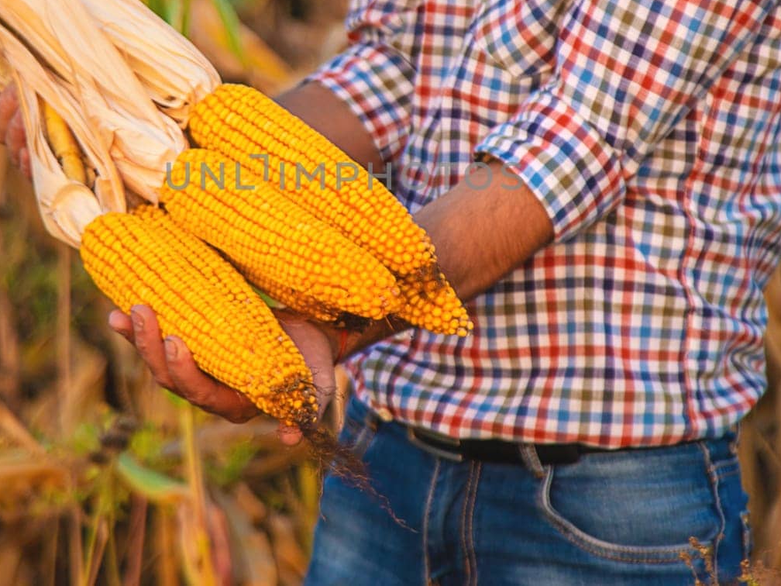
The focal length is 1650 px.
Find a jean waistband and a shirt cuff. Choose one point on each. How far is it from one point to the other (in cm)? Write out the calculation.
Jean waistband: at (513, 449), depth ~ 140.3 cm
Shirt cuff: at (559, 162), depth ~ 128.1 cm
Offset in the image plane ~ 24.5 cm
Depth offset = 140.3 - 128.1 = 12.2 cm
Total distance = sqrt(offset in the image plane**2 + depth offset**2) = sqrt(24.5**2 + 12.2**2) = 27.4 cm
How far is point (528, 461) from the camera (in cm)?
138.9
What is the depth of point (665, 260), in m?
1.378
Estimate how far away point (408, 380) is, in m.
1.456
